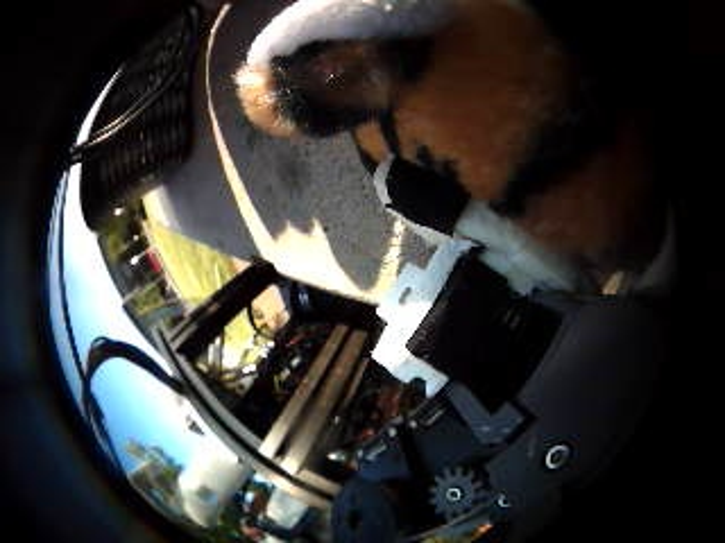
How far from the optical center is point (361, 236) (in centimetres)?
10.6

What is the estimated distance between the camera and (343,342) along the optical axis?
0.701 ft

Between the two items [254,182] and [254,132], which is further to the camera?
[254,182]

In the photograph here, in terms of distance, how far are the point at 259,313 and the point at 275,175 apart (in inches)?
85.03

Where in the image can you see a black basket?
(141, 121)

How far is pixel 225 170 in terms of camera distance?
0.115m

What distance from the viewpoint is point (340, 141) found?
75 millimetres

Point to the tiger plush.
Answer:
(499,136)

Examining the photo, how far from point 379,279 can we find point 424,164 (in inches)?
3.11

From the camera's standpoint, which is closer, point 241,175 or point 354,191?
point 354,191

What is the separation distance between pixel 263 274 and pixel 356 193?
1.021 feet

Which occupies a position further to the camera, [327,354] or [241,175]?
[327,354]

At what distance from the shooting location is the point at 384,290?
127mm

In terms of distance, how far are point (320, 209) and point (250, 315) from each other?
46.6cm

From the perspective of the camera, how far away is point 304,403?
0.145 m

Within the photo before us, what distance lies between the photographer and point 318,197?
101 millimetres

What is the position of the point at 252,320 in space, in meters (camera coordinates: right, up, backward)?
(-0.308, -0.149, -0.426)

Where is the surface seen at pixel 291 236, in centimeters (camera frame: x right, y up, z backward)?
(-5.6, 2.5, -13.0)

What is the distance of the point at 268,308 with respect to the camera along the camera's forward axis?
1598mm
